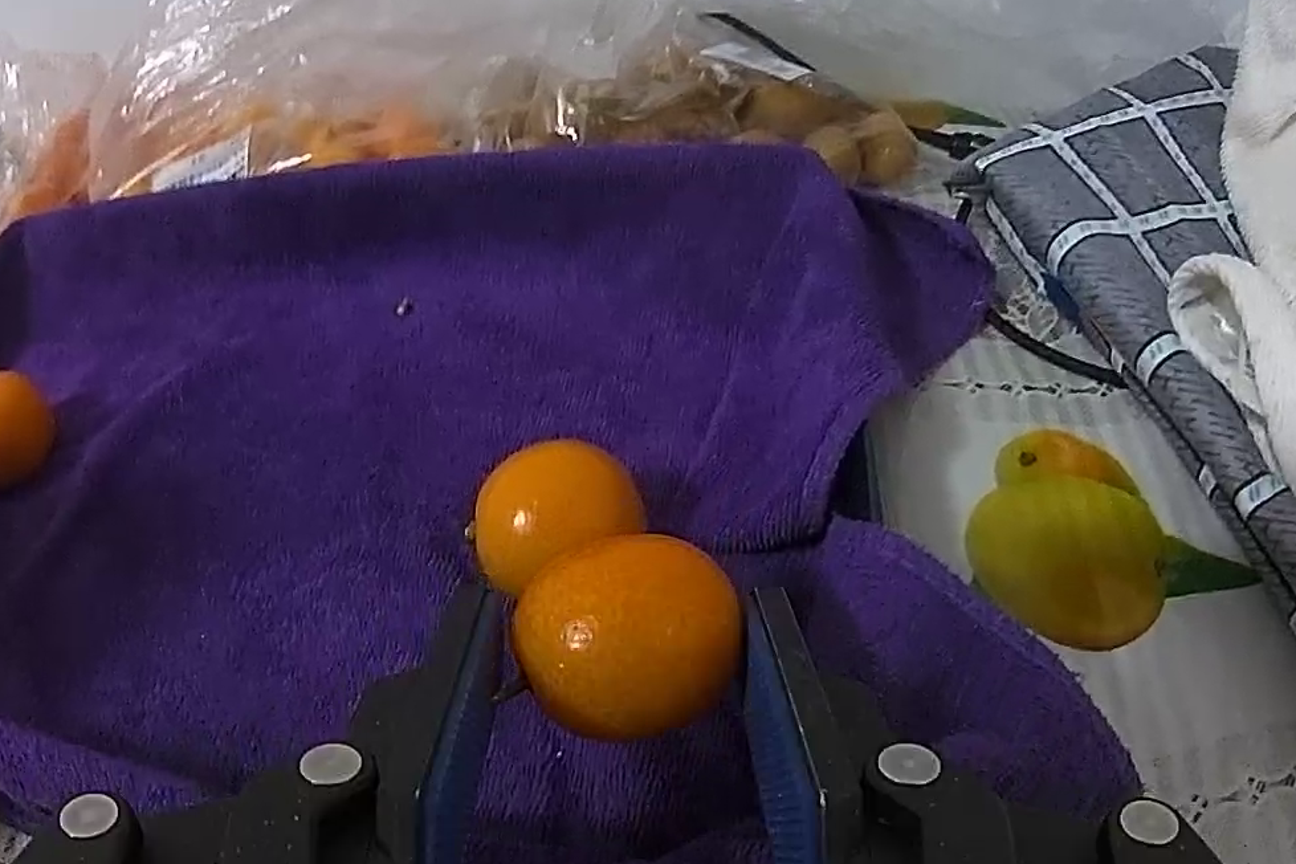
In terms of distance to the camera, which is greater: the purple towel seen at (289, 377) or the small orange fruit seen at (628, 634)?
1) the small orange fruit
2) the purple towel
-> 2) the purple towel
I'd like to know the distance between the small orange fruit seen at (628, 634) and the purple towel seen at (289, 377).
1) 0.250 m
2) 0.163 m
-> 2) 0.163 m
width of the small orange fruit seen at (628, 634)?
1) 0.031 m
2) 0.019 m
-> 1) 0.031 m
